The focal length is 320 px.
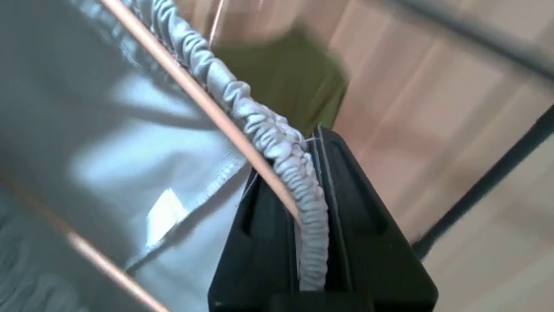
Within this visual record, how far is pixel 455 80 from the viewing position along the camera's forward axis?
22.07 inches

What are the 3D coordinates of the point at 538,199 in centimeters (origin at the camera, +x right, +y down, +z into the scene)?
(53.2, 8.8, 64.4)

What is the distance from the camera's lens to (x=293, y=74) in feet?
1.74

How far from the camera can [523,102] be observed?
54.8 centimetres

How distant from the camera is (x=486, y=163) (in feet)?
2.09

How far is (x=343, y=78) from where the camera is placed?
1.782 feet

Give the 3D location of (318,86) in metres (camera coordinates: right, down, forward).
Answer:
(0.071, -0.120, 0.547)

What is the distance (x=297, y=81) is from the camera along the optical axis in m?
0.54

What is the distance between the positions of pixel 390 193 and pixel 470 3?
43.2 centimetres

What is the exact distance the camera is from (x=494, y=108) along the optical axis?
57.0 centimetres

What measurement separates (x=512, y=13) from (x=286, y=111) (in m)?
0.38

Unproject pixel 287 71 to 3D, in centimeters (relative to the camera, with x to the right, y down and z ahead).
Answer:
(1.8, -14.0, 52.5)

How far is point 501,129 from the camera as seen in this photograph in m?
0.59

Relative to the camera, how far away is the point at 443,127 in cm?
62.3

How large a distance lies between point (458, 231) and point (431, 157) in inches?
8.79

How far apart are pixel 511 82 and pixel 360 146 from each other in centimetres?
30.0

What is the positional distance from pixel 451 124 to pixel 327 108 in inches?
9.94
